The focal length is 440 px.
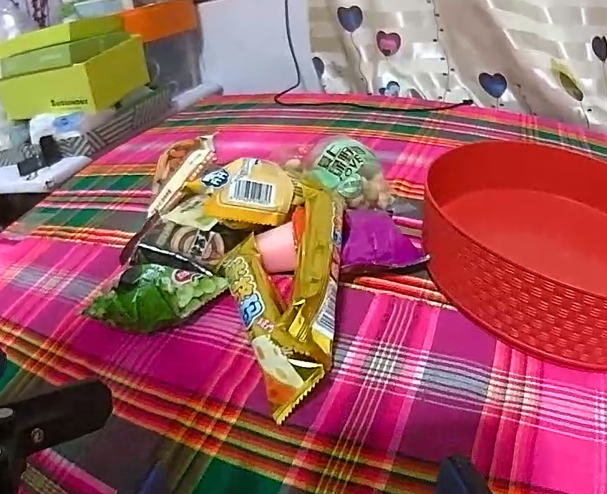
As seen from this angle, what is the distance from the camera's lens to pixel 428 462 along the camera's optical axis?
17.4 cm

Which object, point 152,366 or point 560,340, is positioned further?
point 152,366

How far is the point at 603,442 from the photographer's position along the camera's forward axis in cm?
16.6

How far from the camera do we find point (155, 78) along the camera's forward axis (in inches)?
32.58

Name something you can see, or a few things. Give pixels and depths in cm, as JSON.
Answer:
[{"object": "purple packet", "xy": [377, 239], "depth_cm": 27.8}, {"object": "red basket", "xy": [575, 315], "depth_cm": 18.9}]

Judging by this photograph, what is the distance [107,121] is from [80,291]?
442 mm

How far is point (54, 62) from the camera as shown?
0.587 meters

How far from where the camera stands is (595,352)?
7.59 inches

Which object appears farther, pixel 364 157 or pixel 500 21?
pixel 500 21

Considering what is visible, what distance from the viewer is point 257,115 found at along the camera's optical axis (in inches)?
25.10

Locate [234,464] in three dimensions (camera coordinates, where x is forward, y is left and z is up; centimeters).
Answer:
(18.3, 3.2, -9.9)

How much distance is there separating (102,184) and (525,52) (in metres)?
0.626

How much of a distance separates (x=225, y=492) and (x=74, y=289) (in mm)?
224

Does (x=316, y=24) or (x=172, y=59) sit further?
(x=172, y=59)

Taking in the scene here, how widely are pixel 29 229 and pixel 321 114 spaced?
1.347ft

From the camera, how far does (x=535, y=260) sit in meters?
0.287

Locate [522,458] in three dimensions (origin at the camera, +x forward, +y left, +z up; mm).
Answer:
(168, -103, -92)

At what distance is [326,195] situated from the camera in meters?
0.287
